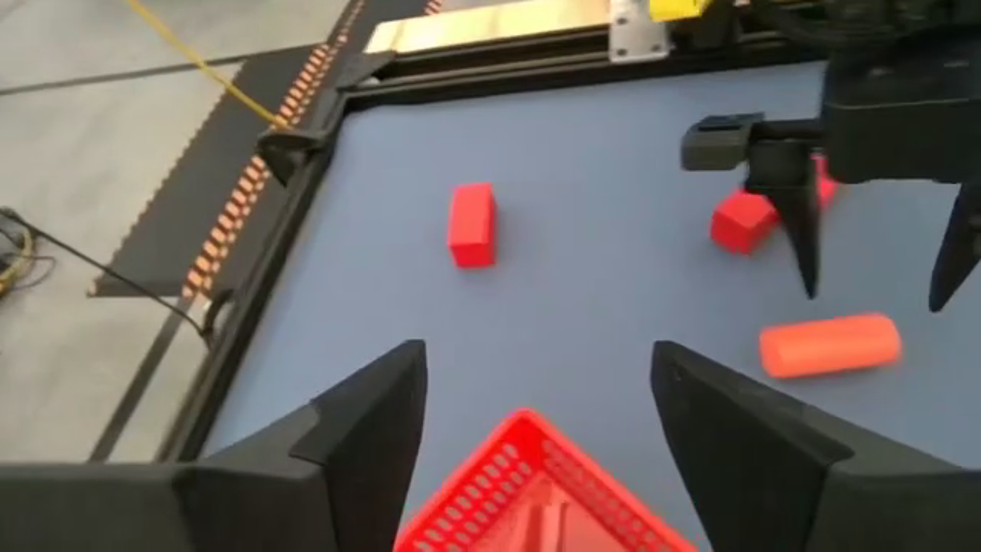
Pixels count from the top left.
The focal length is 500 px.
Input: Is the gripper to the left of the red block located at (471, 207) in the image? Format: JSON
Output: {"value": false}
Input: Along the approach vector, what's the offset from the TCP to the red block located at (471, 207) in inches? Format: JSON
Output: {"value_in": 10.9}
